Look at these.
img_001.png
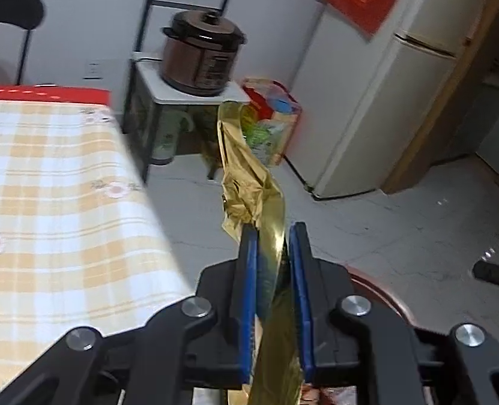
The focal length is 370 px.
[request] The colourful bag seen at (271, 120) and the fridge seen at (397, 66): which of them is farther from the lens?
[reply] the colourful bag
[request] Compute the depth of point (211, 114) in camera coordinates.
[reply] around 1.65 m
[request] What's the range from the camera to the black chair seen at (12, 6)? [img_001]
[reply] around 0.77 m
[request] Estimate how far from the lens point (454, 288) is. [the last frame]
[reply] around 1.60 m
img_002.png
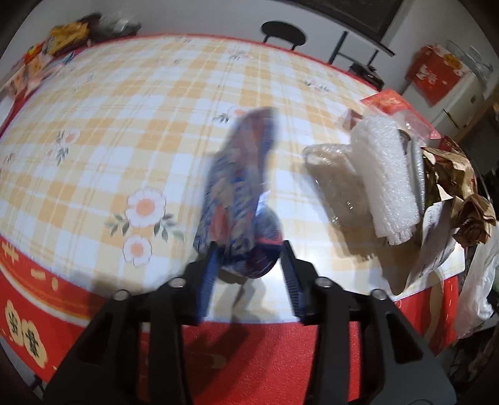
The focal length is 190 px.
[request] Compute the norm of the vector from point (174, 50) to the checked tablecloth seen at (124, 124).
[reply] around 0.28 m
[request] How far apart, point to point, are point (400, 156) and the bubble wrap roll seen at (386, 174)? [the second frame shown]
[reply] around 0.03 m
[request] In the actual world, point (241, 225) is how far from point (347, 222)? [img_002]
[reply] around 0.14 m
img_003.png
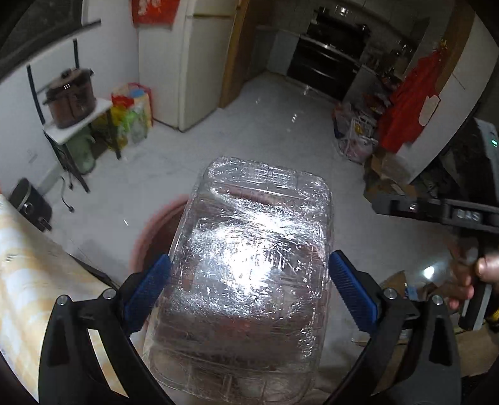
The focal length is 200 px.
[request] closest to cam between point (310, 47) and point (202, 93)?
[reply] point (202, 93)
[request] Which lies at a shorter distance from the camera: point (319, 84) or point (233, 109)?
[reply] point (233, 109)
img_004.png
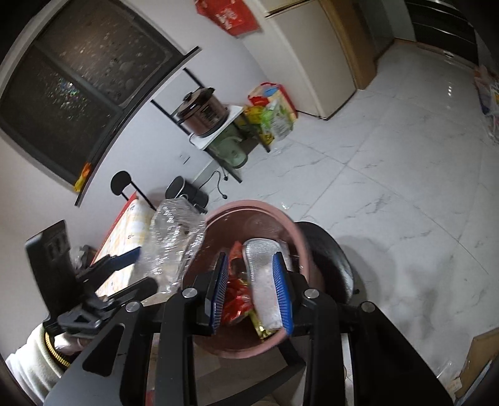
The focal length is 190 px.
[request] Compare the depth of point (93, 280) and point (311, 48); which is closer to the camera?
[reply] point (93, 280)
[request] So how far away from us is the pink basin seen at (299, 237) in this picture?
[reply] around 0.23 m
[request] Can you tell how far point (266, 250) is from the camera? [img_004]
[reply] around 0.31 m
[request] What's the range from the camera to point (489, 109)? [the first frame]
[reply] around 2.32 m
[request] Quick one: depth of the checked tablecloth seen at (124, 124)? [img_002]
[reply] around 0.19 m
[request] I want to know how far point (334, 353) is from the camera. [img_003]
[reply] around 0.74 m
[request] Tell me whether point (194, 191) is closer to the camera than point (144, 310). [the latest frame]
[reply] nope
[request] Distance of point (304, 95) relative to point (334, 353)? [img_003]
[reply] around 2.80 m
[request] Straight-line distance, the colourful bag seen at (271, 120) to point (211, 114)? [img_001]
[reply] around 0.28 m
